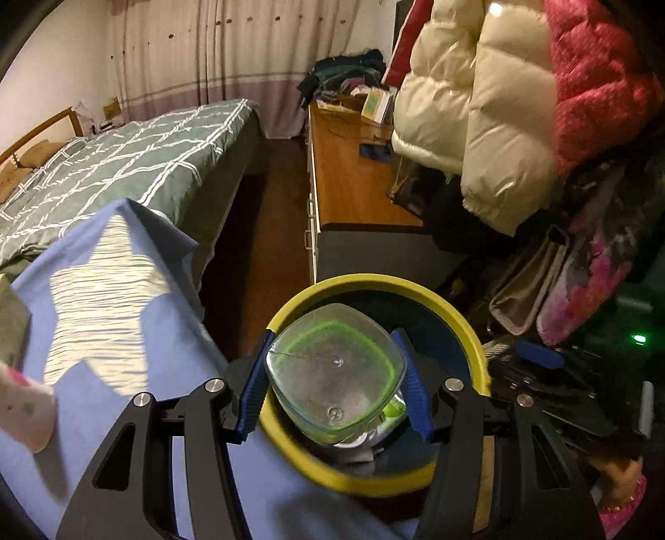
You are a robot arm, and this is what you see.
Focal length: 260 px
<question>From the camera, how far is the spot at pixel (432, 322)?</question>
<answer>285 millimeters</answer>
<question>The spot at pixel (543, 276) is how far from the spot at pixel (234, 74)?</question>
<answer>2928 millimeters</answer>
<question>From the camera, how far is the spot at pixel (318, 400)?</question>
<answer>86 millimeters</answer>
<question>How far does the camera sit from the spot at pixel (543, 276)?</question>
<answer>257 millimeters</answer>
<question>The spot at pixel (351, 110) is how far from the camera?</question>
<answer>1441 millimeters</answer>
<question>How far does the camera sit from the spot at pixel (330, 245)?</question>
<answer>600 millimeters</answer>
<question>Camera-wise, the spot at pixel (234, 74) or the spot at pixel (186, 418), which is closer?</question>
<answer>The spot at pixel (186, 418)</answer>
